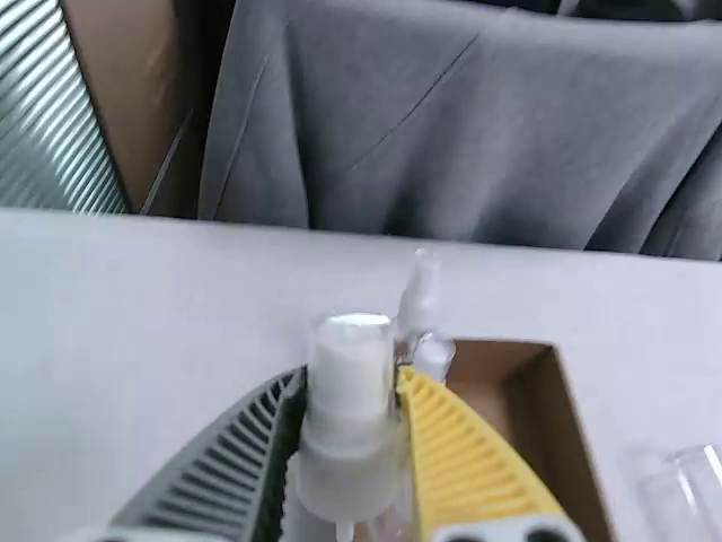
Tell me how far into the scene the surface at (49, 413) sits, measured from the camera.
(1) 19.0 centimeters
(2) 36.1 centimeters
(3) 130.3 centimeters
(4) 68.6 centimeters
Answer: (2) 36.1 centimeters
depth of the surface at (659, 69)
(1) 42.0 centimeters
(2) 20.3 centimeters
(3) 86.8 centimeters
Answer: (1) 42.0 centimeters
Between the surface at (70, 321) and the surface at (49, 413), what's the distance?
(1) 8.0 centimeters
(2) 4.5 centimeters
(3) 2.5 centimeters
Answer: (1) 8.0 centimeters
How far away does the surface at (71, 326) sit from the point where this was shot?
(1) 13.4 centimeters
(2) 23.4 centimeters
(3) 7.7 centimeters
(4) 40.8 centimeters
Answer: (4) 40.8 centimeters
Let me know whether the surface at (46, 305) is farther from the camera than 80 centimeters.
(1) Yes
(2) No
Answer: (2) No
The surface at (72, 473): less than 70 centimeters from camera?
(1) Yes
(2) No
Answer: (1) Yes
